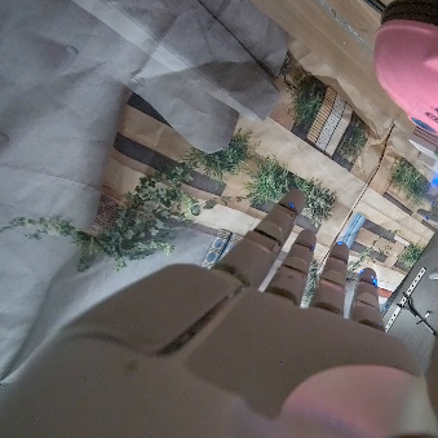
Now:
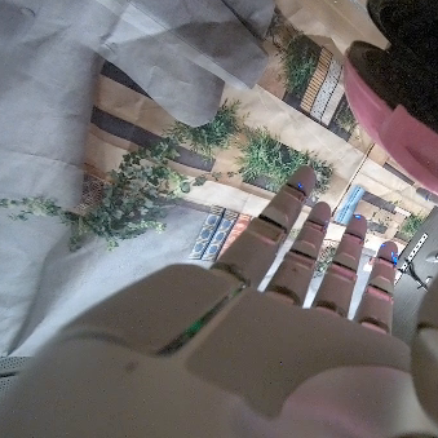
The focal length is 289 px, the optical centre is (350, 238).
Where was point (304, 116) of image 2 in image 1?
[310, 147]
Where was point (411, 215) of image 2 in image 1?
[410, 244]
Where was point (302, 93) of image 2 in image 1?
[309, 126]
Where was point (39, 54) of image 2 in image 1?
[75, 86]
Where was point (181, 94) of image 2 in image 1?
[199, 124]
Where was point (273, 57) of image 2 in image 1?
[284, 93]
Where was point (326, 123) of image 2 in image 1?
[330, 153]
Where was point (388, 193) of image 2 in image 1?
[387, 221]
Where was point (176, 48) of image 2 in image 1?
[197, 83]
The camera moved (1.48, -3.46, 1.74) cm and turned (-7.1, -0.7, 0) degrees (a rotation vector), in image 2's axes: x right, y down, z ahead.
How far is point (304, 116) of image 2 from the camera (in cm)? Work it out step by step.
In image 1: (310, 147)
Lens distortion: small, but non-square pixels can throw off triangulation
Estimated depth ~ 63.9 cm
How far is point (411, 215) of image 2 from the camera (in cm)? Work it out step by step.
In image 1: (410, 244)
Lens distortion: small
Without the rotation = (410, 244) rotated by (7.1, 0.7, 0) degrees = (414, 208)
Disparity in y = 208 - 215 = -7 px, too small to triangulate
Estimated depth ~ 109.6 cm
